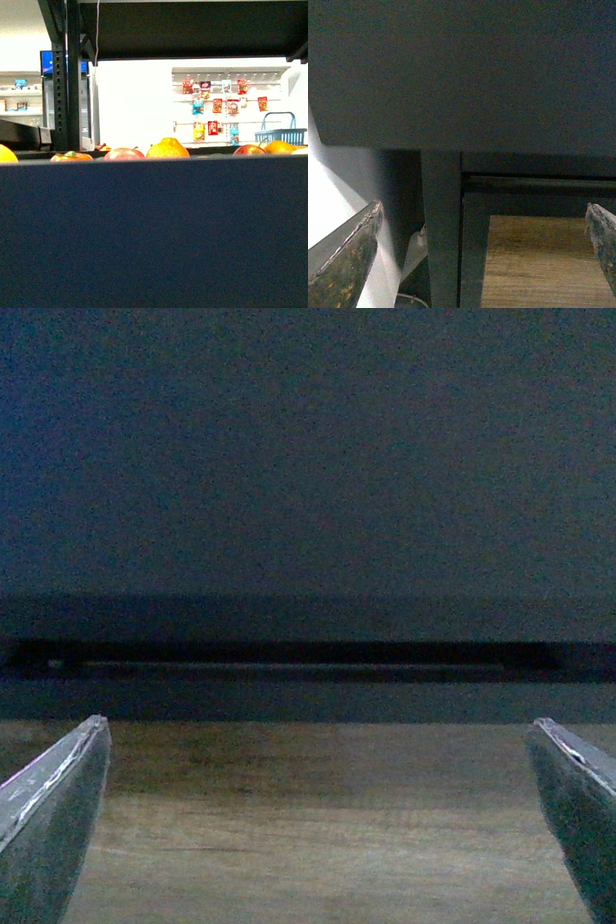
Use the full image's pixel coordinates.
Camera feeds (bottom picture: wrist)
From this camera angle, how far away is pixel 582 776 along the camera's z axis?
8.8cm

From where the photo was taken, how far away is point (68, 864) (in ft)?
0.27

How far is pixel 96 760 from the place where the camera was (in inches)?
3.67

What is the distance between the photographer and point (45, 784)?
7.5cm

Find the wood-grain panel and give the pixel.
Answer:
[311, 820]

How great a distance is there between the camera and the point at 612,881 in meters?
0.08

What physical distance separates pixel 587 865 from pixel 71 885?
0.09m

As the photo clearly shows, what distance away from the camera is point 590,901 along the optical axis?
0.288 feet

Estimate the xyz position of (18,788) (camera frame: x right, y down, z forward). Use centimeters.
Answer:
(-4.4, 2.6, 7.4)

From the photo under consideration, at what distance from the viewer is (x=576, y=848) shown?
90 millimetres

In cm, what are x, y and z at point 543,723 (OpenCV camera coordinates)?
(4.5, 2.0, 10.0)

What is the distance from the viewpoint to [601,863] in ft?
0.28
